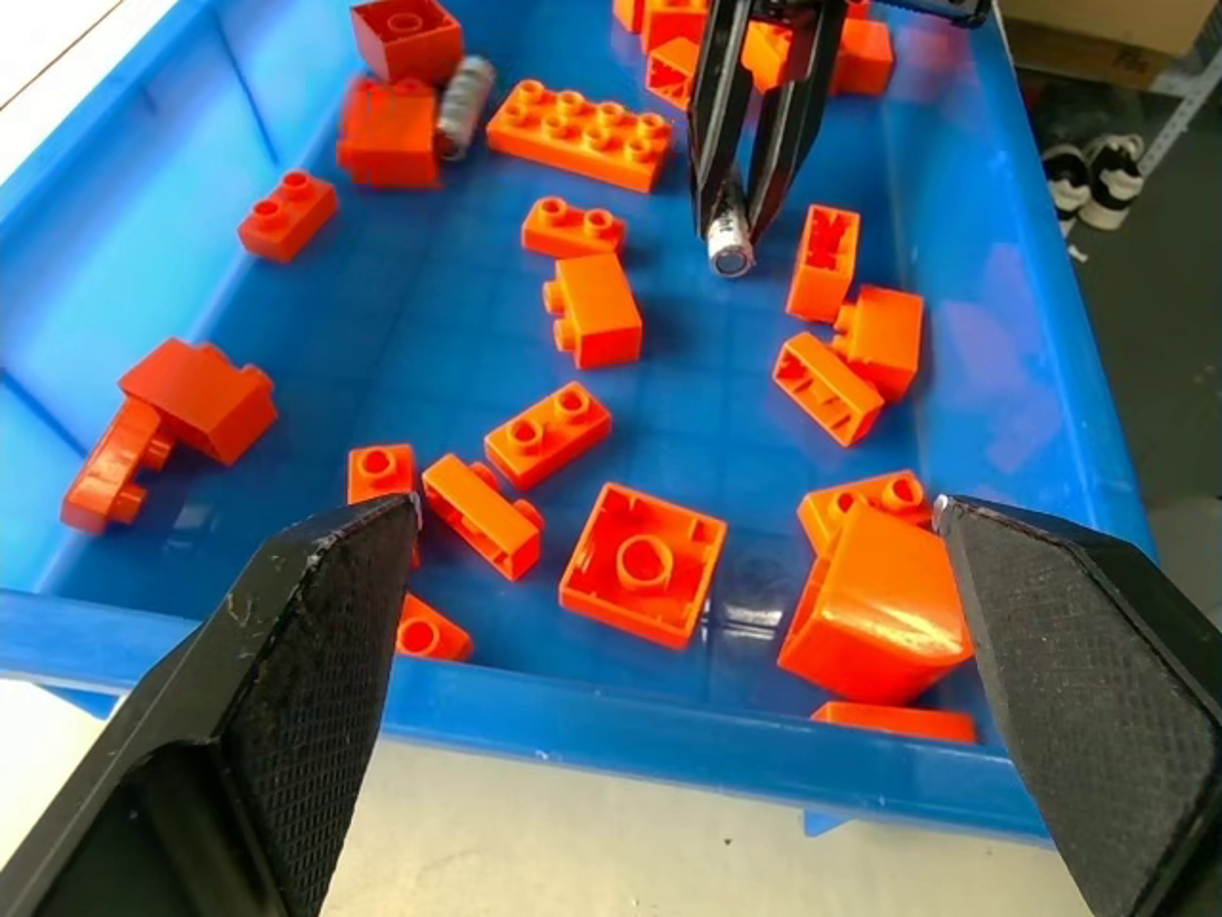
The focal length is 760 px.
Judging from the image, the long brick is about 6 centimetres long.
